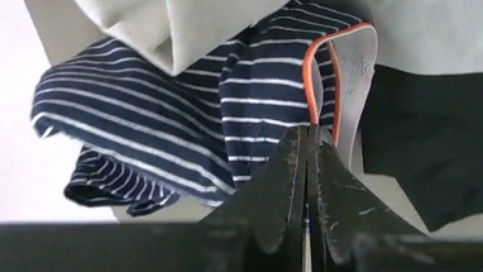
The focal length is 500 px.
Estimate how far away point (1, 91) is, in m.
0.326
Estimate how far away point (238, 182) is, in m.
0.159
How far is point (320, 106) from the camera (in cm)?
15.5
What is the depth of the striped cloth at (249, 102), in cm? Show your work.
Physical span ≈ 10.8 cm
Edge pixels: (77, 140), (369, 77)
Span in the image = sqrt((369 - 77)^2 + (140 - 77)^2) = 299 px
Distance from the camera = focal length * physical span / span in the image = 500 * 10.8 / 299 = 18.1 cm
